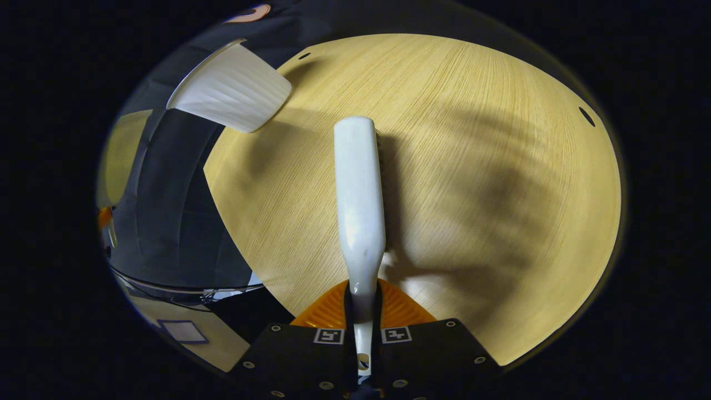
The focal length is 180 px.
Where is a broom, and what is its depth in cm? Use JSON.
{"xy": [360, 194], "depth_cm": 11.3}
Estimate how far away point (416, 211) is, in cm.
14.4
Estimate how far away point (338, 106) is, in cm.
17.4
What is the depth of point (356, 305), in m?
0.114
